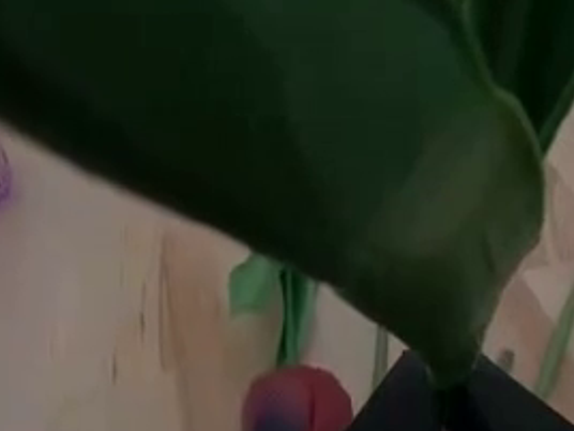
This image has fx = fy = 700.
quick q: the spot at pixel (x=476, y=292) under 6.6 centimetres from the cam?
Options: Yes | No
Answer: No
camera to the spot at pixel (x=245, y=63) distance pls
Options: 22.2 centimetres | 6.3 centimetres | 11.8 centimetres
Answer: 6.3 centimetres
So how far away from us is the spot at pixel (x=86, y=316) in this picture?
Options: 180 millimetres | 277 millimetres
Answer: 277 millimetres
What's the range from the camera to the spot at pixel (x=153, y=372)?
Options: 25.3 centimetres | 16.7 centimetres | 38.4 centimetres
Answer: 25.3 centimetres
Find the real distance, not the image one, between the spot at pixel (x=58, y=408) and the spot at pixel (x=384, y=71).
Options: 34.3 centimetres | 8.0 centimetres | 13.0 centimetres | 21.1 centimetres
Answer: 21.1 centimetres
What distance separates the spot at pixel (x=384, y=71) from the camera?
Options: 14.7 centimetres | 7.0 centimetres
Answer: 7.0 centimetres
